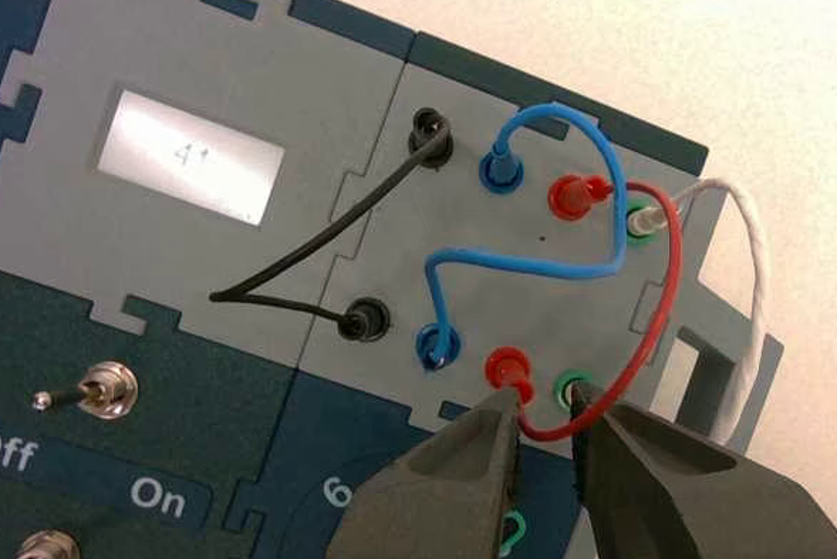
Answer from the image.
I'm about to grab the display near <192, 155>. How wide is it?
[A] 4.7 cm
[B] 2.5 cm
B
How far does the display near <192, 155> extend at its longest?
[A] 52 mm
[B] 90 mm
A
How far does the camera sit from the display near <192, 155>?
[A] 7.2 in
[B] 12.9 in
A
